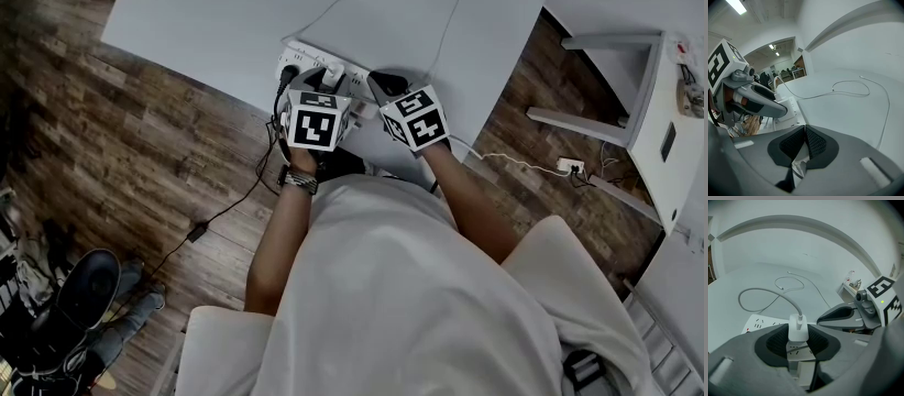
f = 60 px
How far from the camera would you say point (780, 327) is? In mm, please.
74
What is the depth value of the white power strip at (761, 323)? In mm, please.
102
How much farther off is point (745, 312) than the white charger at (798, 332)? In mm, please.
32
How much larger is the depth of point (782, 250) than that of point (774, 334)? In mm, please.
645
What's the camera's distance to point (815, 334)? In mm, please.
74
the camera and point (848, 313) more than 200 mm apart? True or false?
false
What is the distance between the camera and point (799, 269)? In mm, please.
746
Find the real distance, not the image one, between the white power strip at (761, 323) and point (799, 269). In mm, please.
787
